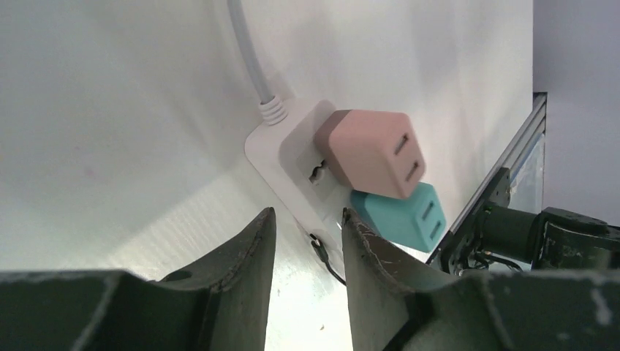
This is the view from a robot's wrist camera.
[request] Given the white power strip, is the teal adapter at 407,221 left or right of it in the image?
Options: right | left
[reply] right
[request] To get the teal adapter at 407,221 onto the white power strip, is the required image direction down or up?
Options: down | up
[reply] up
[request] In the image, is the pink adapter at 365,139 down or up with respect to the teal adapter at 407,221?
Options: up | down
[reply] up
[request] Please indicate whether the pink adapter at 365,139 is to the left or right of the robot's gripper in the image.
Options: left | right
[reply] right
